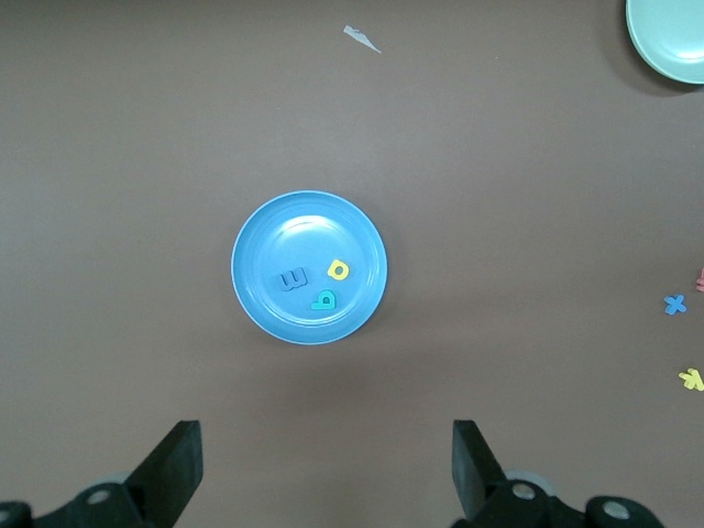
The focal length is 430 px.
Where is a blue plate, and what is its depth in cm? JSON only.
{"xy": [309, 253], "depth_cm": 55.9}
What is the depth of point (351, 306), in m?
0.561
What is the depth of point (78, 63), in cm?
53.3
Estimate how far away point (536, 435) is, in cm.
59.5
